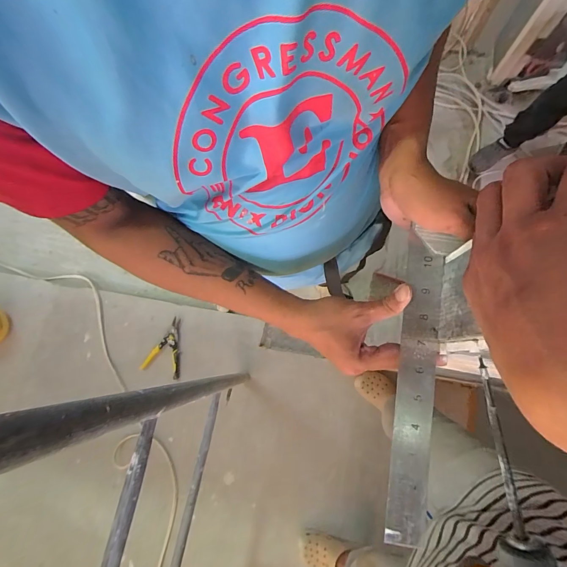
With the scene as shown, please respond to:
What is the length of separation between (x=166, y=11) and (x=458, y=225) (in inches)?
10.48

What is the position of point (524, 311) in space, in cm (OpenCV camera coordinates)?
(10.1, 1.2, 13.7)

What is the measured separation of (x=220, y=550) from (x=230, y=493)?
16.4cm

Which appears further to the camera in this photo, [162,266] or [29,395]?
[29,395]

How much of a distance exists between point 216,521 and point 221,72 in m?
1.287

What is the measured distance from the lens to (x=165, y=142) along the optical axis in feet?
0.710

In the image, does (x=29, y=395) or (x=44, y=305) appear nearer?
(x=29, y=395)

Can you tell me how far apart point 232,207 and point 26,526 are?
4.482 ft

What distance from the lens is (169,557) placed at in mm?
1054

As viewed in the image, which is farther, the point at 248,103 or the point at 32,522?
the point at 32,522

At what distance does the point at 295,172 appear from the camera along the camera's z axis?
294 millimetres

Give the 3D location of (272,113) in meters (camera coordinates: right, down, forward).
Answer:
(-0.007, -0.115, 0.220)

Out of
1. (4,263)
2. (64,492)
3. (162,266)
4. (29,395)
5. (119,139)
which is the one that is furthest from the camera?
(4,263)

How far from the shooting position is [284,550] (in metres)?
1.085

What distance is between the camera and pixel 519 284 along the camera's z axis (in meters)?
0.145

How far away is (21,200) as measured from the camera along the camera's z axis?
0.258 meters

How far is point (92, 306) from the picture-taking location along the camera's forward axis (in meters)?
1.295

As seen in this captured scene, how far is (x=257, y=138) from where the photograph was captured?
0.792ft

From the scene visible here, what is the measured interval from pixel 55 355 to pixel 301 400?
91.0cm

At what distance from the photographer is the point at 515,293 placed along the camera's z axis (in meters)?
0.145

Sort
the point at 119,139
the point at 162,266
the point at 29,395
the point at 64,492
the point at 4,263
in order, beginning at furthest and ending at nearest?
the point at 4,263, the point at 64,492, the point at 29,395, the point at 162,266, the point at 119,139

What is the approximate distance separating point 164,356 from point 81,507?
23.84 inches

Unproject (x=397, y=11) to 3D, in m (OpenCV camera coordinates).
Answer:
(0.065, -0.156, 0.186)
